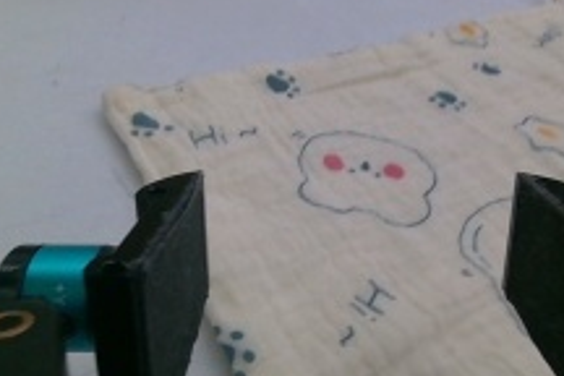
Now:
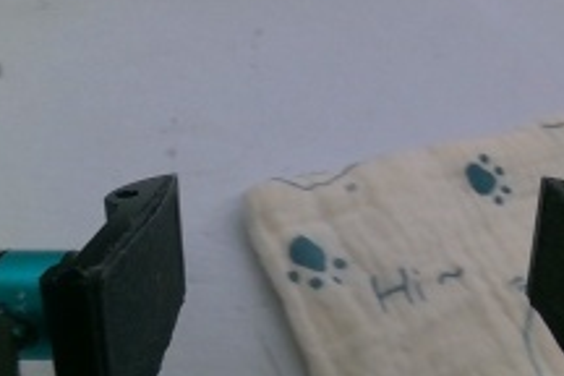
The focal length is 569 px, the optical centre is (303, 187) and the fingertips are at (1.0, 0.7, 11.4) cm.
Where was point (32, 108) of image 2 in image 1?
out of view
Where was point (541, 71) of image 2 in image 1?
[332, 25]
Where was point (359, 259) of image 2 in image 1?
[182, 124]
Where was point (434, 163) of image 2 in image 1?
[244, 76]
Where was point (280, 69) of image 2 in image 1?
[135, 32]
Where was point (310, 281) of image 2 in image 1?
[145, 133]
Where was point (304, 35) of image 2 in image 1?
[155, 14]
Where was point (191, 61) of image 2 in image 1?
[71, 34]
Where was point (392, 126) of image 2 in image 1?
[214, 57]
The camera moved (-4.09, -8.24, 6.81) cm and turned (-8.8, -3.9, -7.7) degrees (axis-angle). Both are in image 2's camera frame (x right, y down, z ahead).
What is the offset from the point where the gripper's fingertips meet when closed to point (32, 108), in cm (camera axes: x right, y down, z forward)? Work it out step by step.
In image 1: out of view, so can't triangulate
Depth ≈ 16.0 cm
Right of the camera = (x - centre x) · depth / focal length = (32 - 303) · 16.0 / 569 = -7.6 cm
Down from the camera = (y - centre y) · depth / focal length = (108 - 187) · 16.0 / 569 = -2.2 cm
From the fingertips = (right, down, depth) - fingertips = (-7.6, -2.2, 16.0) - (1.0, 0.7, 11.4) = (-8.6, -2.9, 4.6) cm
Between the fingers? no
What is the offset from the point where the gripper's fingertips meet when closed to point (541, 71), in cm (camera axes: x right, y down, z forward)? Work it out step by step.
In image 1: (332, 25)
Lens distortion: small
Without the rotation = (332, 25) rotated by (8.8, 3.9, 7.7) degrees = (403, -67)
Parallax in x = 403 - 541 = -138 px
Pixels from centre = 403 - 303 = 100 px
Depth = (focal length · move right - pixels from centre · move ahead) / parallax = (569 · (-4.09) - 100 · 6.81) / (-138) = (-2327.21 - 681) / (-138) = -3008.21 / (-138) = 21.8 cm
Right of the camera = (x - centre x) · depth / focal length = (541 - 303) · 21.8 / 569 = 9.1 cm
Down from the camera = (y - centre y) · depth / focal length = (71 - 187) · 21.8 / 569 = -4.4 cm
From the fingertips = (right, down, depth) - fingertips = (9.1, -4.4, 21.8) - (1.0, 0.7, 11.4) = (8.1, -5.1, 10.4) cm
Between the fingers? no
